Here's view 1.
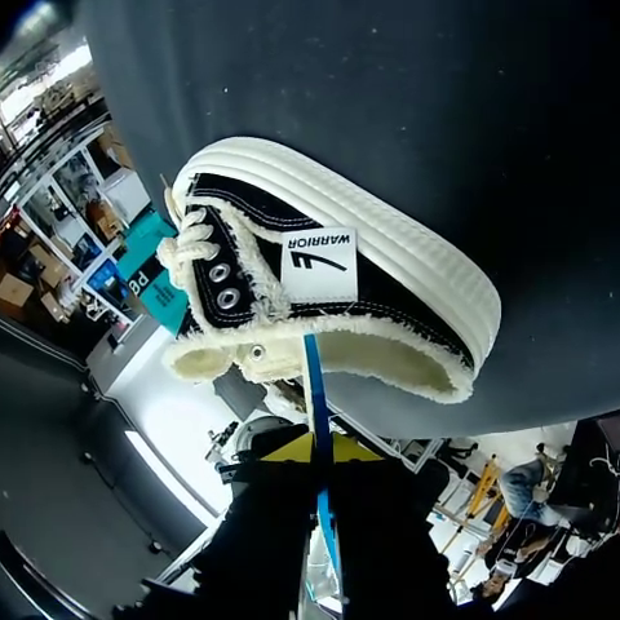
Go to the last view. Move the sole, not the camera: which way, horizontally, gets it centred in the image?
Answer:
Left
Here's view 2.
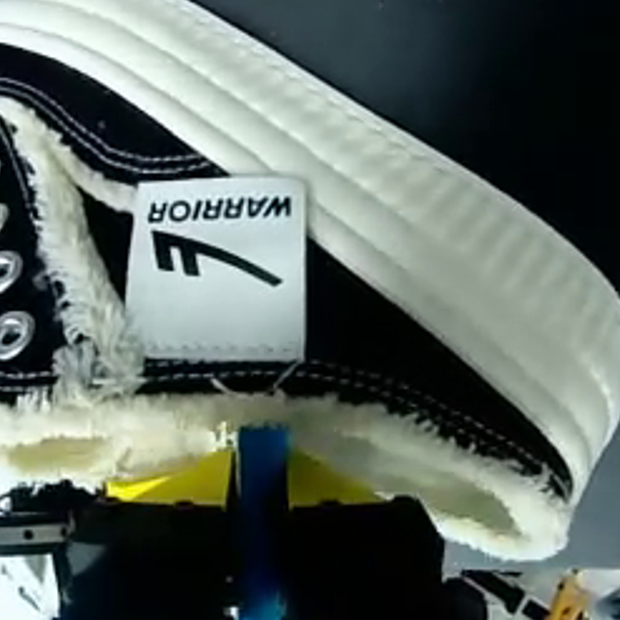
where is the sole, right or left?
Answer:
Right
